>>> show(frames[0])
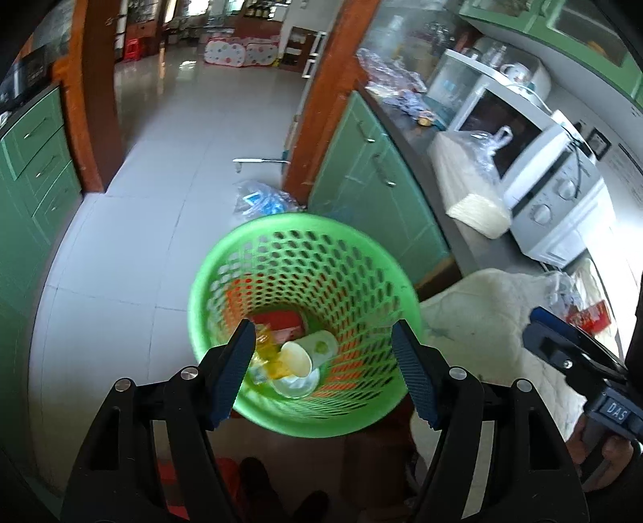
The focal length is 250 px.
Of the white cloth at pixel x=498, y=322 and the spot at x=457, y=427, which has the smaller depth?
The spot at x=457, y=427.

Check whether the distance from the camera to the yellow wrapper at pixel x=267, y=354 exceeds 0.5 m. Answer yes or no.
No.

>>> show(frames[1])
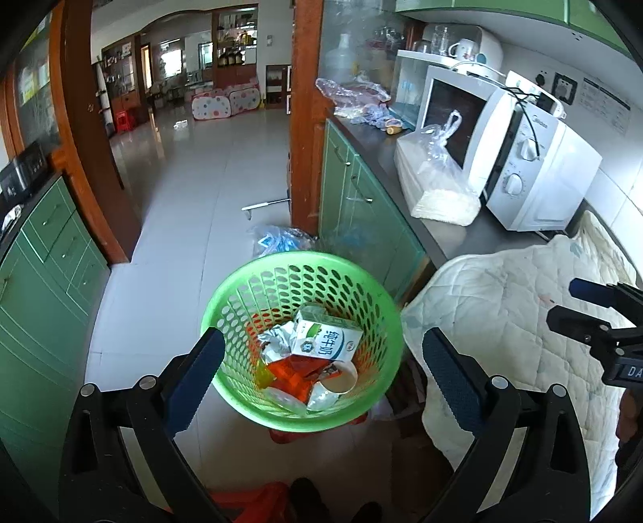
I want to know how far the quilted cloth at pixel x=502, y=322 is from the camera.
0.248 m.

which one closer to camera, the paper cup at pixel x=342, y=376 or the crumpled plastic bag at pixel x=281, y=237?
The paper cup.

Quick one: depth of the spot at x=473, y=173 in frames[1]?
0.367 m.

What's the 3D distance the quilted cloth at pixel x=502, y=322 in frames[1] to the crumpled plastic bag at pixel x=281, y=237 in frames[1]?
1.071 m.

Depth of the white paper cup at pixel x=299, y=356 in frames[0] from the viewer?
0.370 m.

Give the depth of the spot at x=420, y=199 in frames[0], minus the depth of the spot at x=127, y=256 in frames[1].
-0.744 m.

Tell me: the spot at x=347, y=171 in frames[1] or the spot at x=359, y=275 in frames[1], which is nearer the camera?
The spot at x=359, y=275 in frames[1].

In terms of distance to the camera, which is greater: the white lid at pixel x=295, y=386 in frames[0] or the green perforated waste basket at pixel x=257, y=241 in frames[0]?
The white lid.

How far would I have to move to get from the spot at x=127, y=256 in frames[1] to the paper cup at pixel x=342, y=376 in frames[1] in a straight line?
1.485 m.

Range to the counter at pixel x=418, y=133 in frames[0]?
0.542 m.

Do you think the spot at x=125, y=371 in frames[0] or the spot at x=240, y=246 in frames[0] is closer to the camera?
The spot at x=240, y=246 in frames[0].

